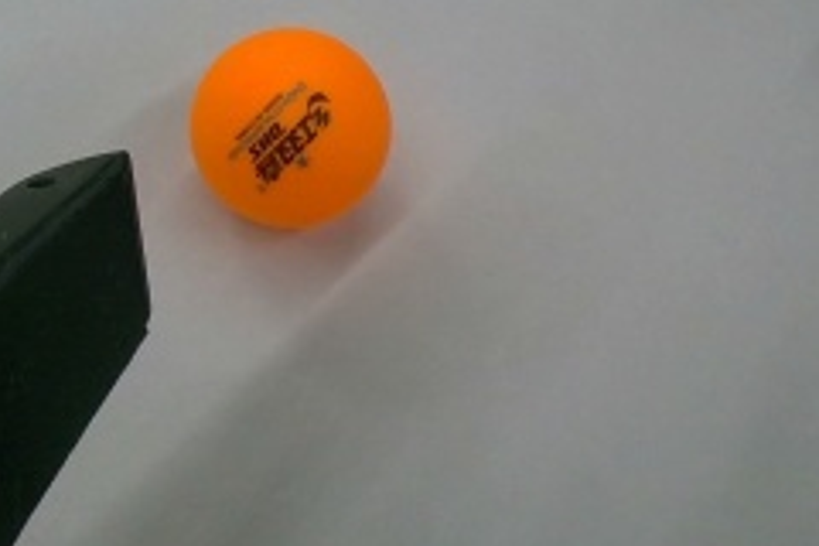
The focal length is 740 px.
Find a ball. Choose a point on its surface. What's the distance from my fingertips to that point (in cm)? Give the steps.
Where the fingertips would meet: at (497, 209), depth: about 11.2 cm
Ball: at (291, 107), depth: about 13.1 cm
Ahead = object depth - fingertip depth = 13.1 - 11.2 = 1.9 cm
Right of the fingertips: about -3.5 cm
Down from the fingertips: about -1.7 cm
Straight-line distance = sqrt(ahead^2 + right^2 + down^2) = sqrt(1.9^2 + (-3.5)^2 + (-1.7)^2) = 4.3 cm
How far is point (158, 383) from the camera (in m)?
0.138
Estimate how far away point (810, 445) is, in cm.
15.7
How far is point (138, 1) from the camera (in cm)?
18.6
